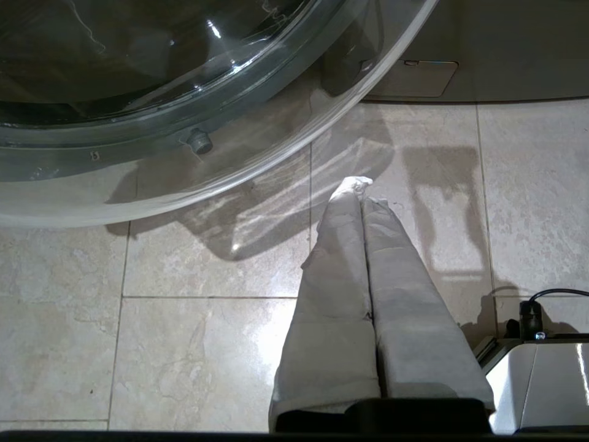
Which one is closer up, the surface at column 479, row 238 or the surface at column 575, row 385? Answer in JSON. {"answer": "surface at column 575, row 385"}
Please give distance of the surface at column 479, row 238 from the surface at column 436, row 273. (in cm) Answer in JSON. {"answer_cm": 10.7}
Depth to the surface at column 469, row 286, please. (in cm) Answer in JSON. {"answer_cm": 69.2}
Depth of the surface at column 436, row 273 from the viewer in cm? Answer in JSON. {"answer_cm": 70.3}
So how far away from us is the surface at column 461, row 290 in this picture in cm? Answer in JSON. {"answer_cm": 69.1}
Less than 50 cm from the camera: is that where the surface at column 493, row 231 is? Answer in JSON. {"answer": false}
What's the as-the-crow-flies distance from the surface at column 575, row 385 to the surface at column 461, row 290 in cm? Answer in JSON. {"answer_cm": 28.2}
